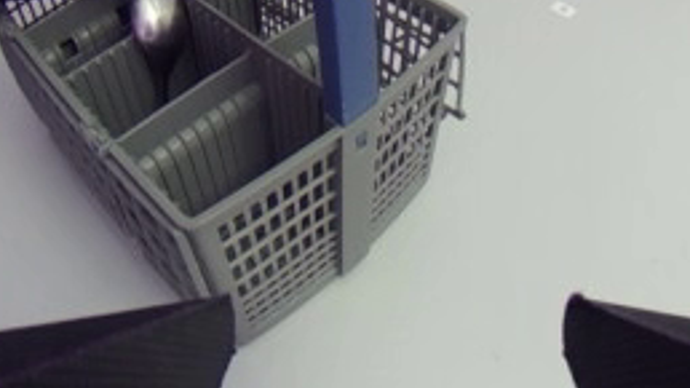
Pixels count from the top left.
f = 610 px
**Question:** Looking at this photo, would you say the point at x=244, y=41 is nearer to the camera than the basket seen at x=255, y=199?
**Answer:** no

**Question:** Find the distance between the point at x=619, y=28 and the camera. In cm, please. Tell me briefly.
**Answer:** Looking through the camera, the point at x=619, y=28 is about 43.4 centimeters away.

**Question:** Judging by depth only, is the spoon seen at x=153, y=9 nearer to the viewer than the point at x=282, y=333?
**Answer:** yes

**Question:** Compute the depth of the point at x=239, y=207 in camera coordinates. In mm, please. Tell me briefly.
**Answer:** The camera sees the point at x=239, y=207 at a depth of 199 millimeters.

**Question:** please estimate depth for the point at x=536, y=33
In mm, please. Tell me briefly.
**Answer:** Seen from the camera, the point at x=536, y=33 lies at a depth of 426 millimeters.

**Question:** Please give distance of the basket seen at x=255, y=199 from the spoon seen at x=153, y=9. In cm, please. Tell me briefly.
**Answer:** Going straight from the basket seen at x=255, y=199 to the spoon seen at x=153, y=9 covers 11.2 centimeters.

